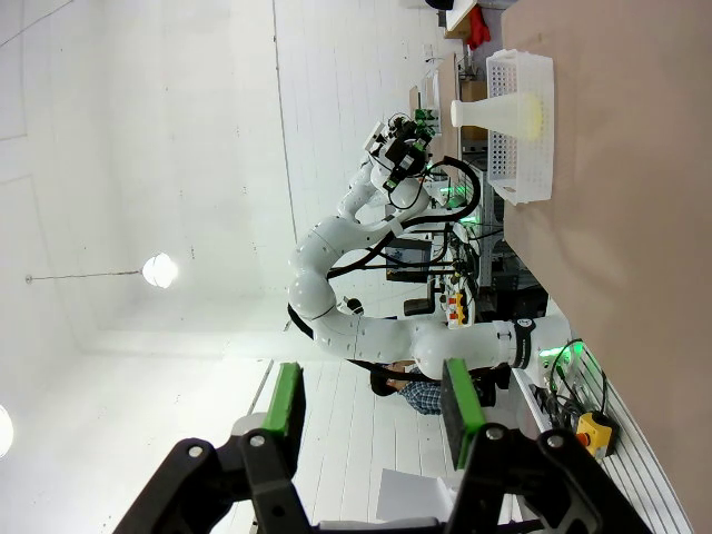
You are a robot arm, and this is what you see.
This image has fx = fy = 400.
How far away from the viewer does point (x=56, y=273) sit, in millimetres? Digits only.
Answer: 3314
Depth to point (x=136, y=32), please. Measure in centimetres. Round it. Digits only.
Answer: 350
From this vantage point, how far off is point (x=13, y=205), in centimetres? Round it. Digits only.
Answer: 271
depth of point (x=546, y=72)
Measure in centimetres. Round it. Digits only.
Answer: 59
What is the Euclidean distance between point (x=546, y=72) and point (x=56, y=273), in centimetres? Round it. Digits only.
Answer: 442
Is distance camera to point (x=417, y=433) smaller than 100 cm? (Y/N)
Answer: N
